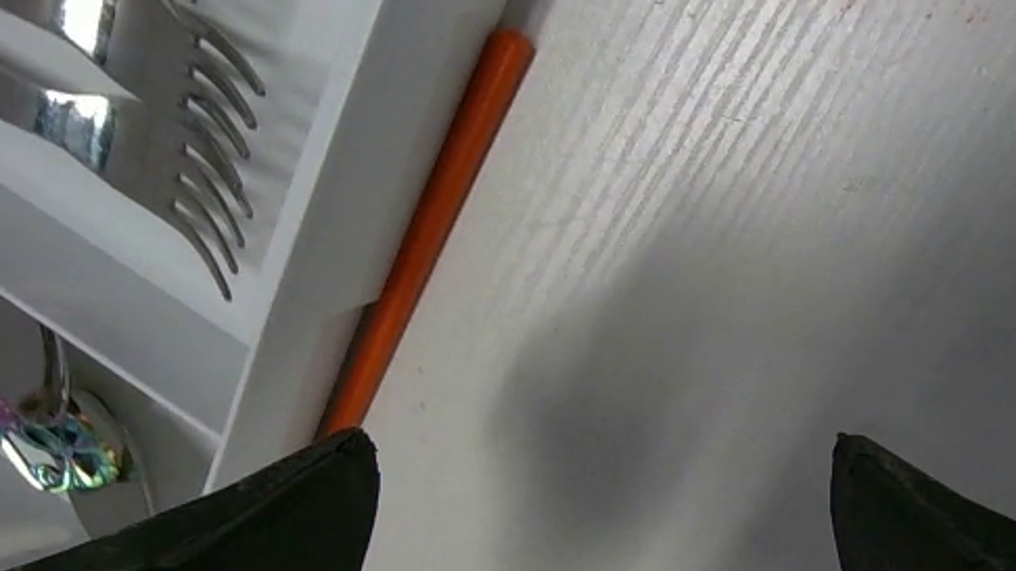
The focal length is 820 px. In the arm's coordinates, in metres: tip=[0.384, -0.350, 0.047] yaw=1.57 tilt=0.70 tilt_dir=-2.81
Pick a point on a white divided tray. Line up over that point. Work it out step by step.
White divided tray: at (364, 65)
Going straight down, the gripper lands at: (646, 400)
Gap right in the picture ≈ -0.036 m
Gap up in the picture ≈ 0.066 m
Picture right, in the arm's axes = (cos(yaw), sin(yaw)) = (cos(1.57), sin(1.57)) = (0.001, 1.000)
Picture up, in the arm's axes = (-sin(yaw), cos(yaw)) = (-1.000, 0.001)
Move = gap right * picture right + gap up * picture up = -0.036 * (0.001, 1.000) + 0.066 * (-1.000, 0.001) = (-0.066, -0.036) m
Target = tip + move = (0.384, -0.350) + (-0.066, -0.036) = (0.318, -0.386) m
Length of the move = sqrt((-0.066)^2 + (-0.036)^2) = 0.075 m
Already lined up (within 0.02 m)? 0.075 >= 0.02, so no
